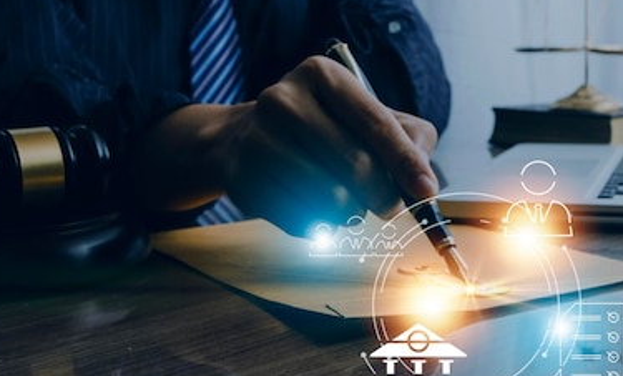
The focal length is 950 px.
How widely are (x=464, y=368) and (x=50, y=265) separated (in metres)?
0.20

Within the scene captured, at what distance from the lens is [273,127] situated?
17.7 inches

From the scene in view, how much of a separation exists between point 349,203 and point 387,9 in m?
0.45

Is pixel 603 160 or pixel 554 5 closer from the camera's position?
pixel 603 160

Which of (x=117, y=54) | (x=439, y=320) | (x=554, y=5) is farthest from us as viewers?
(x=554, y=5)

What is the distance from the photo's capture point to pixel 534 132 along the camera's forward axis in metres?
0.92

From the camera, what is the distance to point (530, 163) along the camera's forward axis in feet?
2.22

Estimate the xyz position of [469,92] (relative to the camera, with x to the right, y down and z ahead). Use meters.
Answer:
(0.19, -0.12, 1.15)

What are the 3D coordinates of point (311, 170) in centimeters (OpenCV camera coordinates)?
(0, -1, 43)

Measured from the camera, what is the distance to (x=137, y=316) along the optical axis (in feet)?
1.24

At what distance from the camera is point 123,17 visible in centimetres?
81

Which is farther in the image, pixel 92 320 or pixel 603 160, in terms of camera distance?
pixel 603 160

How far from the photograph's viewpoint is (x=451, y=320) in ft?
1.14

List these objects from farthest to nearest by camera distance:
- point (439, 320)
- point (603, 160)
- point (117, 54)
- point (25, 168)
point (117, 54), point (603, 160), point (25, 168), point (439, 320)

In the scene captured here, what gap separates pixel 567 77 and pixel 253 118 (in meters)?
0.71

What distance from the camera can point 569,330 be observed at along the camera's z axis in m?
0.33

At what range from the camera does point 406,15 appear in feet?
2.79

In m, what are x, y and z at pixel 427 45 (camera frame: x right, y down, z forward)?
(0.11, -0.14, 0.92)

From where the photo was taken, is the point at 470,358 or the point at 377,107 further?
the point at 377,107

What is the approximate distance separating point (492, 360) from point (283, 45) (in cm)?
64

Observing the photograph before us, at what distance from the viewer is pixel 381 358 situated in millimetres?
314

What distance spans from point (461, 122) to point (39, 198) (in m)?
0.75

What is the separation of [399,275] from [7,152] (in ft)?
0.57
